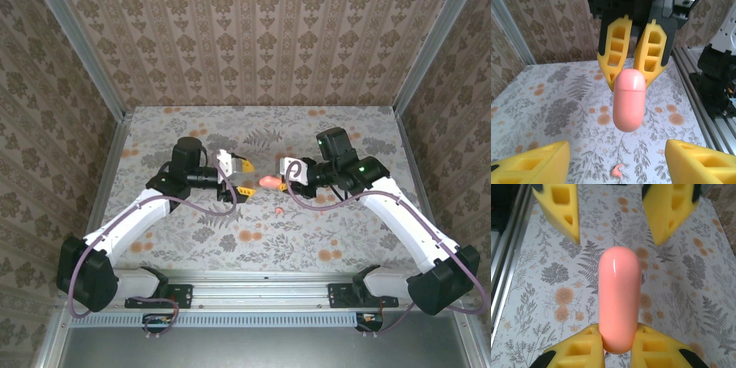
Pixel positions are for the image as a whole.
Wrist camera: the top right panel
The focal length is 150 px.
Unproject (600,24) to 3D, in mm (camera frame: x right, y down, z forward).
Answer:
(-63, -295, 643)

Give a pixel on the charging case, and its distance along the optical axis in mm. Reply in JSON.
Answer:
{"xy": [629, 100], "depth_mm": 93}

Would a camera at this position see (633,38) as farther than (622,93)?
Yes

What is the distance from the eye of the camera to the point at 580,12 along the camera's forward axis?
0.618 metres

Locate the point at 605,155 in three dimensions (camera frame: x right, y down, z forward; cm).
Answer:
(-2.1, 15.1, 35.6)

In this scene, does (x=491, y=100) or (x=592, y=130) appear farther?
(x=491, y=100)

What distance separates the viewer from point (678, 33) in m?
0.651

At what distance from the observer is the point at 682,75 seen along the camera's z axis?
544 mm

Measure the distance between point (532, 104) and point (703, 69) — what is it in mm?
558

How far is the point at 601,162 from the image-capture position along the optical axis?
0.344 metres

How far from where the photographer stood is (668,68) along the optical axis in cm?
58.4

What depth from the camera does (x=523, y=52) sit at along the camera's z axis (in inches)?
29.10

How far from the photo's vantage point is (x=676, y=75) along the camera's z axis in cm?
54.8

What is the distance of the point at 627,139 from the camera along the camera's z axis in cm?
38.0

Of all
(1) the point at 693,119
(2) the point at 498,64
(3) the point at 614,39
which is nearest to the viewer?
(3) the point at 614,39

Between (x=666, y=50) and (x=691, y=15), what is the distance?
60.6cm

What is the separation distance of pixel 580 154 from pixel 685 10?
0.356m

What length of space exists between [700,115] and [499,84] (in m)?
0.759
